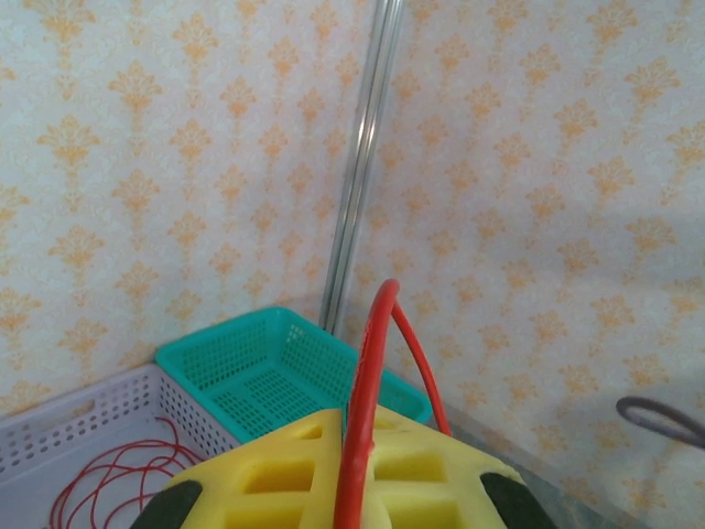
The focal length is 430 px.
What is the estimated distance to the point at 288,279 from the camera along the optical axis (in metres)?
0.829

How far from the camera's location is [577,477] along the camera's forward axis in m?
0.704

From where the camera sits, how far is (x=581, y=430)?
2.248 feet

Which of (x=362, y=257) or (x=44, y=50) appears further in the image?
(x=362, y=257)

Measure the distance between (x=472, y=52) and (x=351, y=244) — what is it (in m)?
0.402

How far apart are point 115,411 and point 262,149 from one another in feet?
1.424

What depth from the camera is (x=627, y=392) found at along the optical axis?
0.634 metres

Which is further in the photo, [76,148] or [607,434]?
[607,434]

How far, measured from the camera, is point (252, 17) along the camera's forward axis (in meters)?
0.556

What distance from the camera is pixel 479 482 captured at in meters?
0.060

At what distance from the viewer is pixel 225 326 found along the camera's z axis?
2.362ft

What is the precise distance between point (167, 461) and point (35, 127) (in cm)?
43.7

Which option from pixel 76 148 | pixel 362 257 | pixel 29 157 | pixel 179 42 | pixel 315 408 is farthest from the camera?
pixel 362 257

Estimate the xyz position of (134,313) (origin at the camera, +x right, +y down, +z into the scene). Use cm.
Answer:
(-29.4, 6.6, 59.7)

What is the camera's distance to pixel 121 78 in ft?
1.533

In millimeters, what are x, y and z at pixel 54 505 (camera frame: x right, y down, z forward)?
(-342, 280, 502)

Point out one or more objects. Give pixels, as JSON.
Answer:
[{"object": "red cable", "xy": [369, 364]}]

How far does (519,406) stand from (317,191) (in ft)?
1.700
